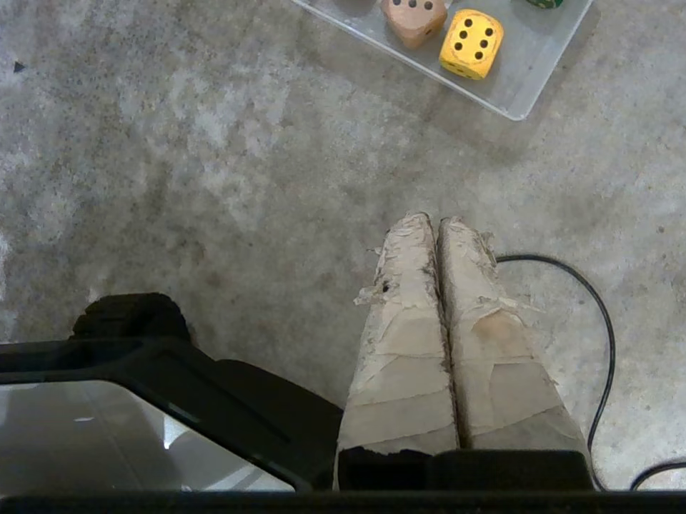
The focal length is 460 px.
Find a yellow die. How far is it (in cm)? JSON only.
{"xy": [471, 43], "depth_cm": 43.0}
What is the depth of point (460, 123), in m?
0.498
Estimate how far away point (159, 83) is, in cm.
50.9
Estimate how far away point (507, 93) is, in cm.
48.5
